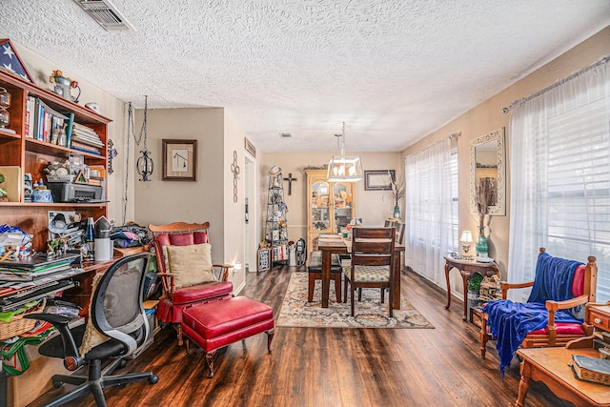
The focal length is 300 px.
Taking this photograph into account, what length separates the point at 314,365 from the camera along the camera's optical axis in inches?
92.1

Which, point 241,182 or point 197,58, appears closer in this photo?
point 197,58

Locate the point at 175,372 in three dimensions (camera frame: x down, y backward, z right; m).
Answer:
(1.29, -2.27, -0.99)

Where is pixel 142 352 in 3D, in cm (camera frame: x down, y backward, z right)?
(130, -259, -142)

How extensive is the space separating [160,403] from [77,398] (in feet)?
1.86

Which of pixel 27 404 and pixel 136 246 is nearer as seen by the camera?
pixel 27 404

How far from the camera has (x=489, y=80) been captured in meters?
2.87

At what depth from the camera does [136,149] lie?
3645 millimetres

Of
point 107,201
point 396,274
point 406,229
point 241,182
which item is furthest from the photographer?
point 406,229

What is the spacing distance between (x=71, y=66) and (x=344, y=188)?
493 cm

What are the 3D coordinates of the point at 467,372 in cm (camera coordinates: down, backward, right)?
(127, -224, 123)

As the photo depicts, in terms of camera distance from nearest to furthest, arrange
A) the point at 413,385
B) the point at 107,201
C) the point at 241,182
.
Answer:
the point at 413,385 → the point at 107,201 → the point at 241,182

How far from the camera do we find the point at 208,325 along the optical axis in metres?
2.24

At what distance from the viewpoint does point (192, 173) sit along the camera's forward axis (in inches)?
143

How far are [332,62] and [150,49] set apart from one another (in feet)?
4.73

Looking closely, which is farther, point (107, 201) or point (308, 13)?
point (107, 201)

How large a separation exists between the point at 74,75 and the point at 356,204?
206 inches

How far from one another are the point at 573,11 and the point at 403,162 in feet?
15.0

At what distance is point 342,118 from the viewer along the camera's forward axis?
13.5 feet

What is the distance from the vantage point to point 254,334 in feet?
8.03

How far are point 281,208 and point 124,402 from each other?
447 centimetres

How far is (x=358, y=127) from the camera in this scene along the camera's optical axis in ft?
15.0

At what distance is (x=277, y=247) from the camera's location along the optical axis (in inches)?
235
